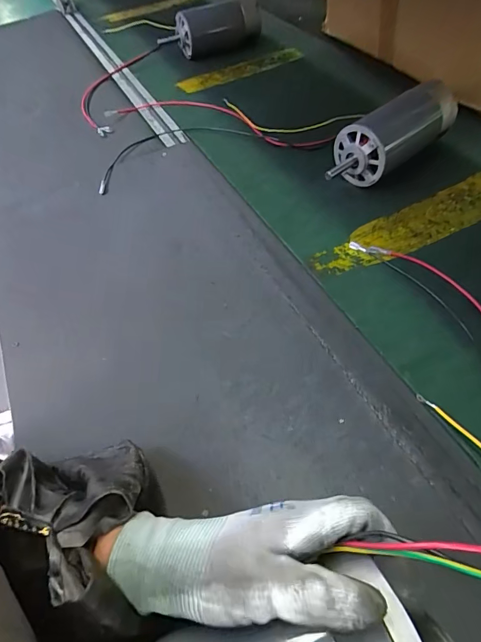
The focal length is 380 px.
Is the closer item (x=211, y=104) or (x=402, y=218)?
(x=402, y=218)

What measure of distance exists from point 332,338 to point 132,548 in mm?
255

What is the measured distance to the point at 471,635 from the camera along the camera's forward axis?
0.248 metres

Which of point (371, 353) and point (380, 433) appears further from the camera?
point (371, 353)

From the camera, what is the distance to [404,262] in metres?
0.447

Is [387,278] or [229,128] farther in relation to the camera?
[229,128]

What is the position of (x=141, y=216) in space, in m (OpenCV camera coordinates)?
(-0.140, -0.148, 0.546)

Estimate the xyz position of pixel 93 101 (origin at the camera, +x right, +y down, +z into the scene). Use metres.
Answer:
(-0.284, -0.424, 0.740)

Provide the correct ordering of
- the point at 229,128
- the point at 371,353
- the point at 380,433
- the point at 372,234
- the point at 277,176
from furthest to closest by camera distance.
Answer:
the point at 229,128 → the point at 277,176 → the point at 372,234 → the point at 371,353 → the point at 380,433

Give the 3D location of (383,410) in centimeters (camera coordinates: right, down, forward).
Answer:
(12.7, 7.9, 34.0)

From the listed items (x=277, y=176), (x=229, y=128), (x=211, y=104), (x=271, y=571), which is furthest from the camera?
(x=211, y=104)

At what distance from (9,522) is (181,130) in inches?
24.01

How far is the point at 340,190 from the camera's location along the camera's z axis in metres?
0.536

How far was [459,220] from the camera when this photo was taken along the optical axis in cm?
48.2

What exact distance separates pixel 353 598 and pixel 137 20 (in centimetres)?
124.9

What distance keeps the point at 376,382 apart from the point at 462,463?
9.1 centimetres

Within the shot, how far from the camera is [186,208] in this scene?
0.540m

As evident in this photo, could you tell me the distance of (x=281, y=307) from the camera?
0.415 metres

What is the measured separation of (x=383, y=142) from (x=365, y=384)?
0.334 m

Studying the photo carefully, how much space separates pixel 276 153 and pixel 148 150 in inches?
8.33

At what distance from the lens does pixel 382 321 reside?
1.283ft

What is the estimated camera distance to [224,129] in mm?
643

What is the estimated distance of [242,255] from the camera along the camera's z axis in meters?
0.469
